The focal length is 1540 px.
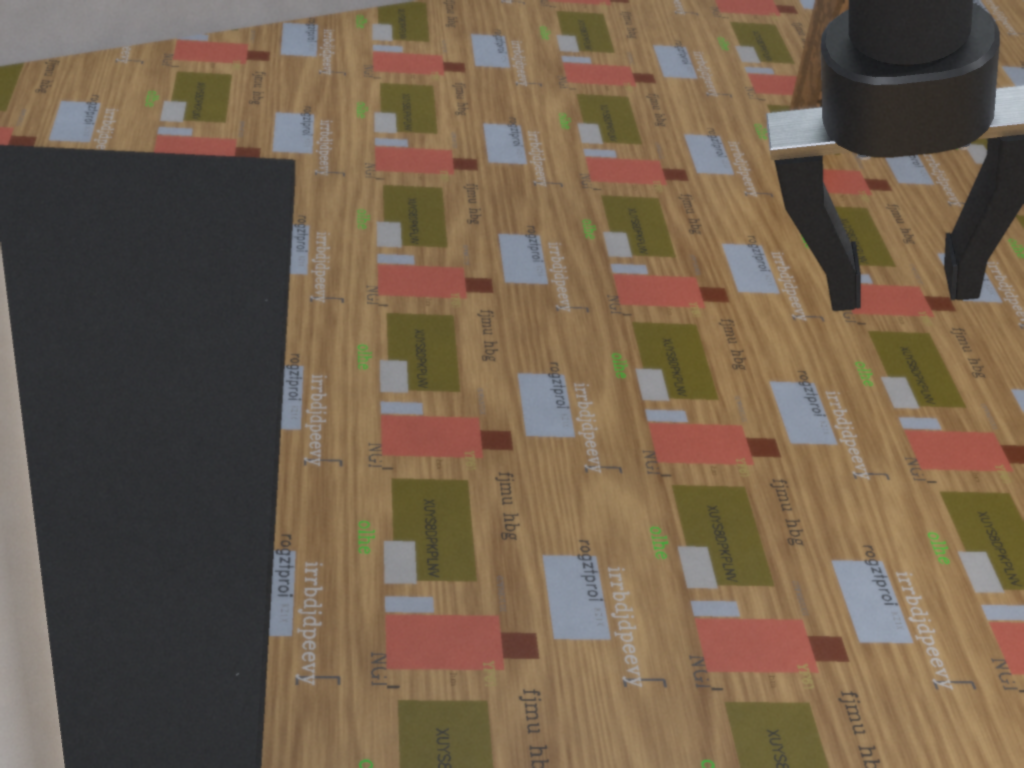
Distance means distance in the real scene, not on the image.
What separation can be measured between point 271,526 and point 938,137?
0.407 metres

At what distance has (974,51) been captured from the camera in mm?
516

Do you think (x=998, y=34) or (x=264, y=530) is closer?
(x=998, y=34)

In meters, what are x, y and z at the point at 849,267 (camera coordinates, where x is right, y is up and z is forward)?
(0.131, 0.045, 0.597)

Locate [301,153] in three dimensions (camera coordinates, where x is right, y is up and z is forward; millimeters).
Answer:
(-339, 372, 2485)

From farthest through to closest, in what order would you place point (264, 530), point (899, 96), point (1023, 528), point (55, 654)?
point (1023, 528) > point (264, 530) > point (55, 654) > point (899, 96)

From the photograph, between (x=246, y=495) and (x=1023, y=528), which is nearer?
(x=246, y=495)

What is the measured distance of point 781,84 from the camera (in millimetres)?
2869

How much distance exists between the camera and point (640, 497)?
6.243ft

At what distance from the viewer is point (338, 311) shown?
2.149 m

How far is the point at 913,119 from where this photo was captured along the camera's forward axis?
52.5 cm

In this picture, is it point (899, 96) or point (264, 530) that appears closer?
point (899, 96)

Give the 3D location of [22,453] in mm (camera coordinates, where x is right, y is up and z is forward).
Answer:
(-93, -13, 293)

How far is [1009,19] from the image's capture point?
3.229 meters

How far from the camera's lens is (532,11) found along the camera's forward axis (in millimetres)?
3013

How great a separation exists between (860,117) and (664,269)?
1.798 m

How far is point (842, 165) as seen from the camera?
2642 mm

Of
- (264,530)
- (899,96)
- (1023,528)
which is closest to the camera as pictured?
(899,96)

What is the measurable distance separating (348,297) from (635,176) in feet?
1.984

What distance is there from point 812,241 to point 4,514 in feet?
1.220

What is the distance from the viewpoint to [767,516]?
1.899 metres

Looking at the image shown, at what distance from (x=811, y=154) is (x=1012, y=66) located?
269.2 centimetres

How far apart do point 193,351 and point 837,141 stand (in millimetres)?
469
